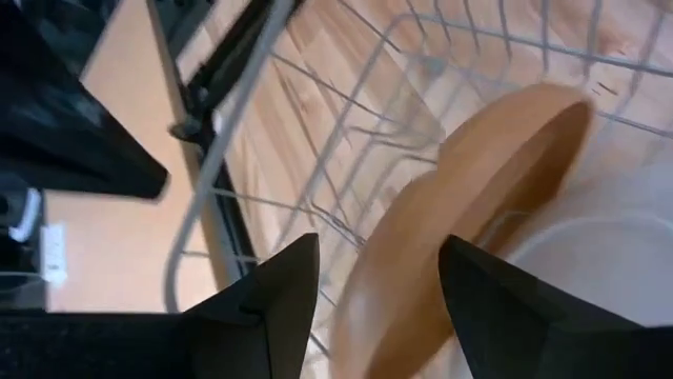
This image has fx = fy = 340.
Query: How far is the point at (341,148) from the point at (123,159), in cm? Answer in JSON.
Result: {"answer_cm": 27}
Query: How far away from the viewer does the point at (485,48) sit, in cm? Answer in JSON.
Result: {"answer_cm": 29}
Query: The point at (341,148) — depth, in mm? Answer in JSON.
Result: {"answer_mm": 373}
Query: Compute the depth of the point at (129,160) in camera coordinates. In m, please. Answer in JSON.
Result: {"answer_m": 0.12}
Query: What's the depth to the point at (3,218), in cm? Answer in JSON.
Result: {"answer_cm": 145}
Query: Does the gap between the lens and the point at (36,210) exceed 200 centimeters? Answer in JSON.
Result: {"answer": false}
